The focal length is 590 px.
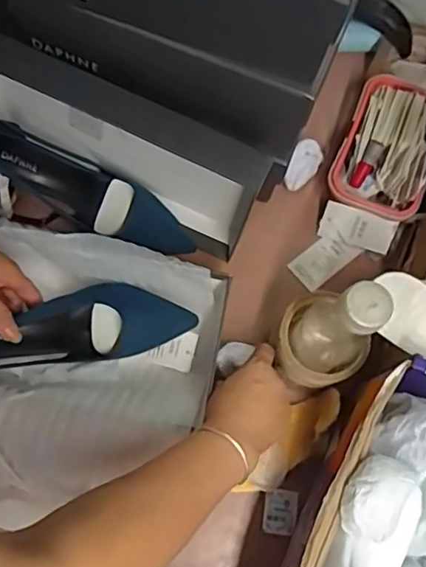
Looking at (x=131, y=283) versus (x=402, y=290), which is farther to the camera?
(x=131, y=283)

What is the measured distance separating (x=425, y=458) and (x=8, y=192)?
47.3cm

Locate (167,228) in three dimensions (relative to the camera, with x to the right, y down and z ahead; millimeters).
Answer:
(-52, -60, 666)

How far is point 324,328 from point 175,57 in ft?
0.927

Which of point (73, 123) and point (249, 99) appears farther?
point (73, 123)

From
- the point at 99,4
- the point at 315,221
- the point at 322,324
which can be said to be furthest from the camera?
the point at 315,221

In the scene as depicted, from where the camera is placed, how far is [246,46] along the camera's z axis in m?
0.512

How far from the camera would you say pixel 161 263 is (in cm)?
57.2

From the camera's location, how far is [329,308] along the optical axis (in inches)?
22.60

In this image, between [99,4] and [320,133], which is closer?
[99,4]

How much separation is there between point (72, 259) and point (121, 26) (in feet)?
0.690

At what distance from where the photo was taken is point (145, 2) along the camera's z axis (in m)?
0.502

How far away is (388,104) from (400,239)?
0.151m

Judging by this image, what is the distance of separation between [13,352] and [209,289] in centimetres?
20.6

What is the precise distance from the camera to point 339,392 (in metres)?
0.584

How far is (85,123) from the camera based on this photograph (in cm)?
61.9

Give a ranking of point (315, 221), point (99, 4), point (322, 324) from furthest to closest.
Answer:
point (315, 221) → point (322, 324) → point (99, 4)

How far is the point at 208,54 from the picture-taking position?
530 mm

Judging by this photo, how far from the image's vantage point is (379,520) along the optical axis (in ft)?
1.452

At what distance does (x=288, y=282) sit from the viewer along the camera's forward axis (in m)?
0.678

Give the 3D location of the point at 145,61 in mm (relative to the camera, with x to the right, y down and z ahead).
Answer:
(-63, -202, 563)

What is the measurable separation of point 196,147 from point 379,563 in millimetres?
386

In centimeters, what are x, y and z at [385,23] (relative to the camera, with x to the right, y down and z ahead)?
(19.1, -28.9, 71.8)
